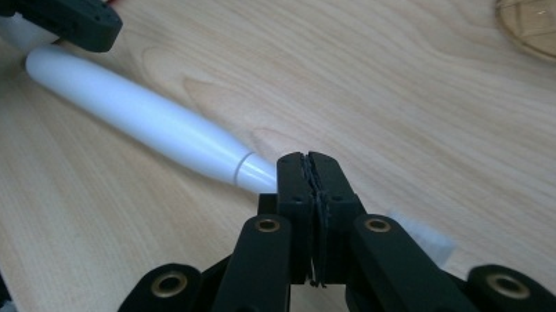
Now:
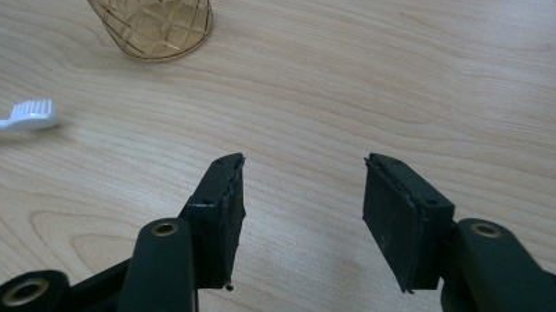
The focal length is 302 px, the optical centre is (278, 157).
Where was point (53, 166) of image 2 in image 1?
[445, 198]
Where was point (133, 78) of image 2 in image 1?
[535, 85]
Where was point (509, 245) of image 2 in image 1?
on the gripper
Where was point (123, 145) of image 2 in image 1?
[553, 197]
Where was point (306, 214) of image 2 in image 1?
out of view
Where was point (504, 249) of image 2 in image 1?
on the gripper
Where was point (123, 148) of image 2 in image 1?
[554, 201]
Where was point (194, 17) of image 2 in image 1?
out of view
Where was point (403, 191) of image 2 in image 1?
on the gripper
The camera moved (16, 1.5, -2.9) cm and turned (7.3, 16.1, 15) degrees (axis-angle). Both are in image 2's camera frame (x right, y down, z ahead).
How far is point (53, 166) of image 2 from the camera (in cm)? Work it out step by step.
Match in image 1: (445, 198)
Lens distortion: small
Corrected for the turn = (445, 198) rotated by (-7.3, -16.1, -15) degrees = (358, 201)
Parallax in x = 358 - 53 = 305 px
Pixels from centre = 358 - 278 = 80 px
Depth = (focal length * move right - pixels from centre * move ahead) / parallax = (302 * 16 - 80 * (-2.9)) / 305 = (4832 - (-232)) / 305 = 5064 / 305 = 16.6 cm
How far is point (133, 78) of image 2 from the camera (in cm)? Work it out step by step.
Match in image 1: (535, 85)
Lens distortion: small
Corrected for the turn = (535, 85) rotated by (-7.3, -16.1, -15) degrees = (394, 90)
Parallax in x = 394 - 133 = 261 px
Pixels from centre = 394 - 278 = 116 px
Depth = (focal length * move right - pixels from centre * move ahead) / parallax = (302 * 16 - 116 * (-2.9)) / 261 = (4832 - (-336.4)) / 261 = 5168.4 / 261 = 19.8 cm
